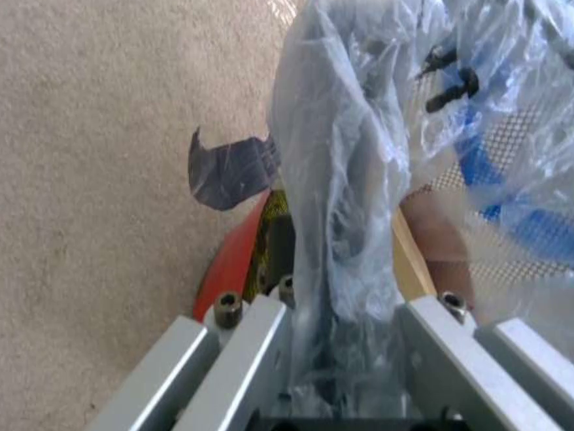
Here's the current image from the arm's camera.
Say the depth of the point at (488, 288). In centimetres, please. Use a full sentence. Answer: The camera sees the point at (488, 288) at a depth of 20.7 cm.
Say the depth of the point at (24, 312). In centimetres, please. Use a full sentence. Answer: The camera sees the point at (24, 312) at a depth of 23.4 cm.
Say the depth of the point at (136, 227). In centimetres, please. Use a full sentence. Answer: The camera sees the point at (136, 227) at a depth of 28.7 cm.
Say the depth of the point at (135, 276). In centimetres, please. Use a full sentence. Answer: The camera sees the point at (135, 276) at a depth of 28.3 cm.
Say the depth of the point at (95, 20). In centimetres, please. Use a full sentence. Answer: The camera sees the point at (95, 20) at a depth of 28.2 cm.
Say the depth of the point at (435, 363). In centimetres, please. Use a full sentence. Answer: The camera sees the point at (435, 363) at a depth of 7.7 cm.
